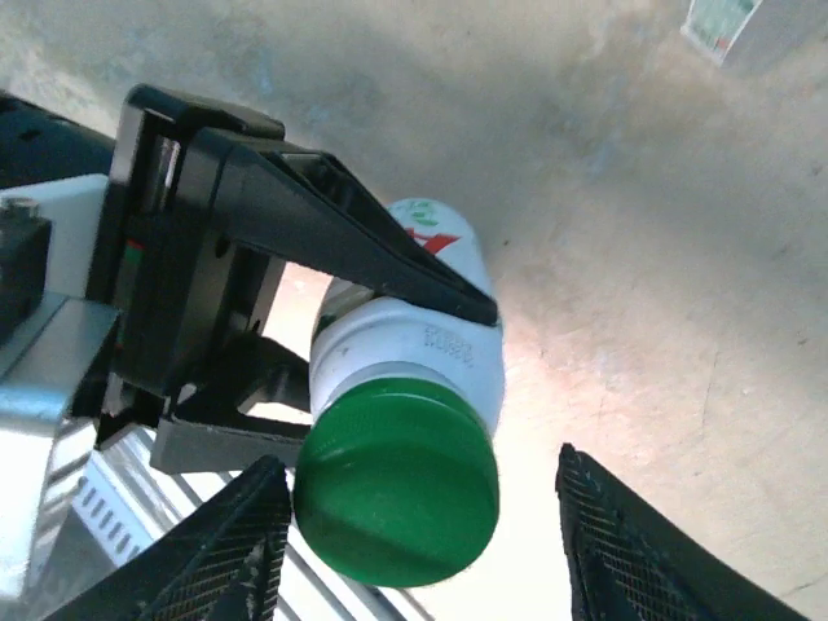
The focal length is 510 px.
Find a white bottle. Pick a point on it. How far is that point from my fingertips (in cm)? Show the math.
Where the fingertips would meet: pixel (422, 480), depth ~ 9.6 cm
White bottle: pixel (395, 492), depth ~ 9.2 cm
Forward = object depth - fingertip depth = 9.2 - 9.6 = -0.4 cm
Right of the fingertips ~ -0.5 cm
Down from the fingertips ~ 0.1 cm
Total distance = sqrt(forward**2 + right**2 + down**2) = sqrt((-0.4)**2 + (-0.5)**2 + 0.1**2) = 0.6 cm
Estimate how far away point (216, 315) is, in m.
0.147
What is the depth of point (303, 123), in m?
0.330
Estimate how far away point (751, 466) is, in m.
0.246
